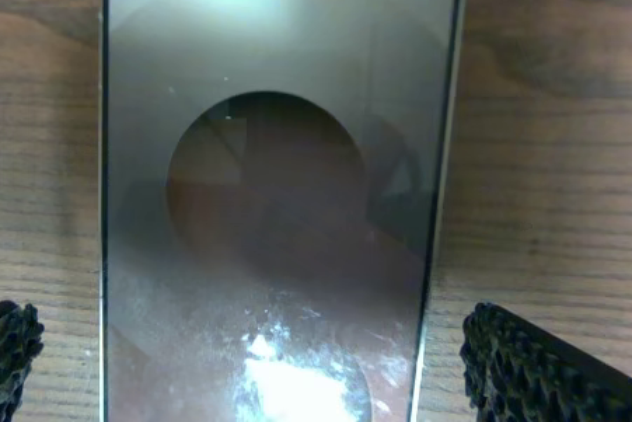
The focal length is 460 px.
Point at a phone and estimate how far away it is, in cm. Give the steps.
Location: (282, 52)
Edges: (102, 184), (441, 192)
Apparent span = √((441 - 102)² + (192 - 184)²) = 339 px
Real span ≈ 7.8 cm
Distance = focal length × real span / apparent span = 460 × 7.8 / 339 = 10.6 cm
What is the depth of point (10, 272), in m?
0.118
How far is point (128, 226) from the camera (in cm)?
10.6
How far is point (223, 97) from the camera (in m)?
0.101
